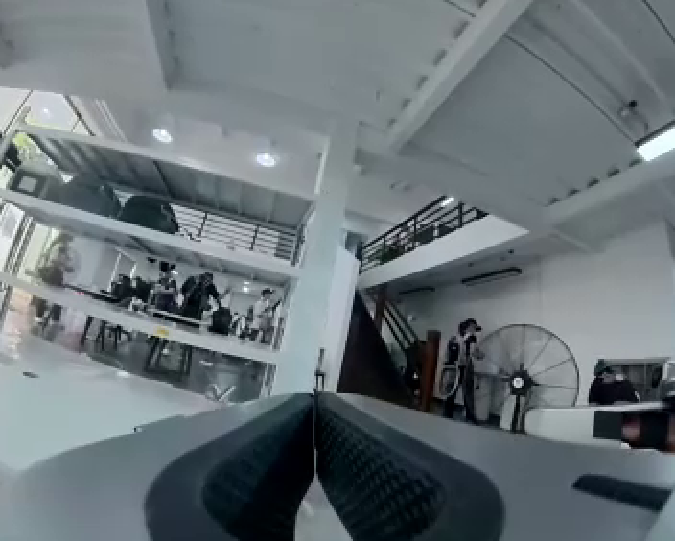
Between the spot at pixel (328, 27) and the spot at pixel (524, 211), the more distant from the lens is the spot at pixel (524, 211).
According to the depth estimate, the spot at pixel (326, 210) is 2.2 m from the camera.
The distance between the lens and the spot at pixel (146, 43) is 1.5 m.
